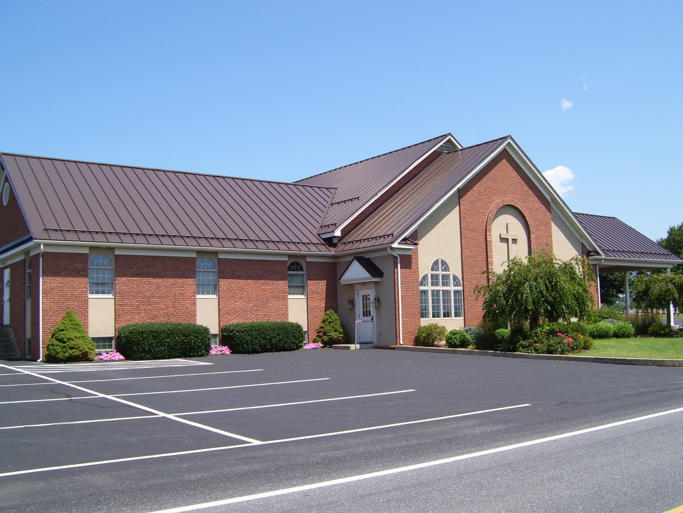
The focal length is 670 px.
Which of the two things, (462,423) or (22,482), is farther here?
(462,423)

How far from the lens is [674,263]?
37250 millimetres

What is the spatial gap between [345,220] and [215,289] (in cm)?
645

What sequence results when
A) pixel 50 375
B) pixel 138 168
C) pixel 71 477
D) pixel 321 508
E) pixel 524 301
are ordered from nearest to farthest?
pixel 321 508, pixel 71 477, pixel 50 375, pixel 524 301, pixel 138 168

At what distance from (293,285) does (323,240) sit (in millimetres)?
2428

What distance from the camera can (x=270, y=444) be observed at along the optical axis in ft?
29.1

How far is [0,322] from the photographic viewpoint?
1061 inches

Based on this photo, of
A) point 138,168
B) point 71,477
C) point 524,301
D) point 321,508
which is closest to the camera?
point 321,508

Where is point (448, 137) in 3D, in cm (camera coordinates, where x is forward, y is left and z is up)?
(3231, -519, 577)

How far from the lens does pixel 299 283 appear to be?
28.1 m

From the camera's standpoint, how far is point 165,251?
2438cm

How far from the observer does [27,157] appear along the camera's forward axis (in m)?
25.7

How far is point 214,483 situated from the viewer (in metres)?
6.88

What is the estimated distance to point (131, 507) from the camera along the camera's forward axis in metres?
6.12

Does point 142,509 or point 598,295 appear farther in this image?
point 598,295

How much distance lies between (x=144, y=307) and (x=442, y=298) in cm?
1176

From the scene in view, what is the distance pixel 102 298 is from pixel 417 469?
717 inches

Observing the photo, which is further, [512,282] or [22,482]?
[512,282]

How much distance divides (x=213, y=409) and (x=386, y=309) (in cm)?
1505

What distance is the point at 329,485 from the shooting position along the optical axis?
678cm

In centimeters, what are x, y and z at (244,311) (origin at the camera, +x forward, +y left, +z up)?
(2623, 381, -215)

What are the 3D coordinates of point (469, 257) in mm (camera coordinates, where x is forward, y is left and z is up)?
(28375, -5435, -38)

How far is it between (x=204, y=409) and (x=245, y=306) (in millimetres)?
14449
